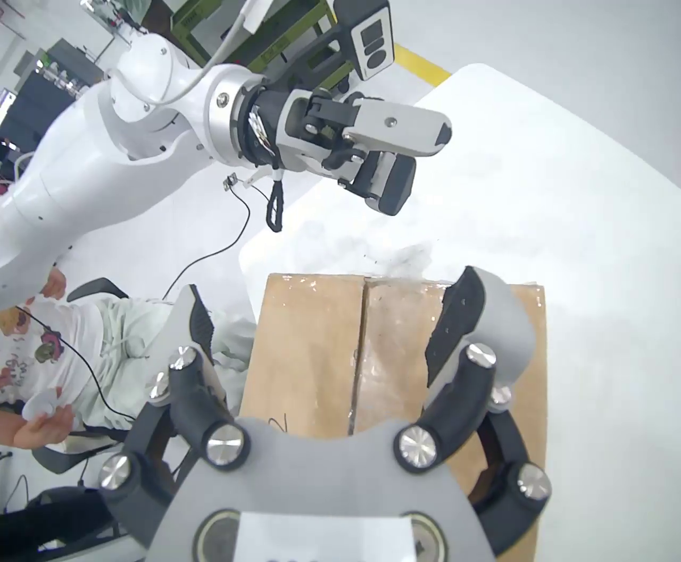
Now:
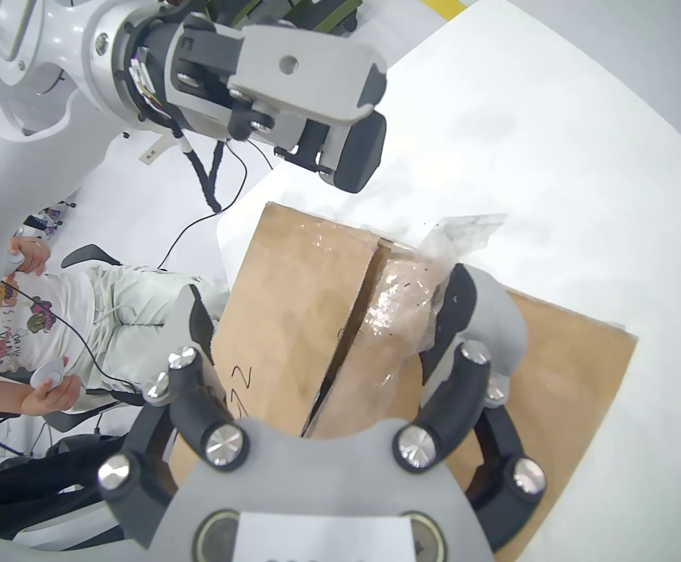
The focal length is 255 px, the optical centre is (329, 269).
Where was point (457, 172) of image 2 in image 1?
[460, 198]
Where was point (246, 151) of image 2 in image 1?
[251, 197]
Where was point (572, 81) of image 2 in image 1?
[545, 126]
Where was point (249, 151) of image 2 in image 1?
[253, 195]
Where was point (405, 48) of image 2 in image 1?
hidden
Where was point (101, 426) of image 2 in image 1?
[86, 478]
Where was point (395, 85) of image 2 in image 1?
hidden
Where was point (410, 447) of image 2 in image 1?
on the gripper
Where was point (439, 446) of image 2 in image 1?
on the gripper
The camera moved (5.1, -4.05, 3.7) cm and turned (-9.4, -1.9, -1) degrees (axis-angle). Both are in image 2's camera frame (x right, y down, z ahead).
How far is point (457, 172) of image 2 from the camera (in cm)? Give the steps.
In image 1: (460, 198)
Lens distortion: small
Without the rotation = (460, 198) rotated by (9.4, 1.9, 1) degrees = (481, 151)
Disparity in x = 481 - 457 = 24 px
Pixels from centre = 481 - 329 = 152 px
Depth = (focal length * move right - pixels from centre * move ahead) / disparity = (255 * 5.1 - 152 * 3.7) / 24 = (1300.5 - 562.4) / 24 = 738.1 / 24 = 30.8 cm
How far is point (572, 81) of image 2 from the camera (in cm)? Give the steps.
In image 1: (545, 126)
Lens distortion: too large to triangulate
Depth ≈ 24.6 cm
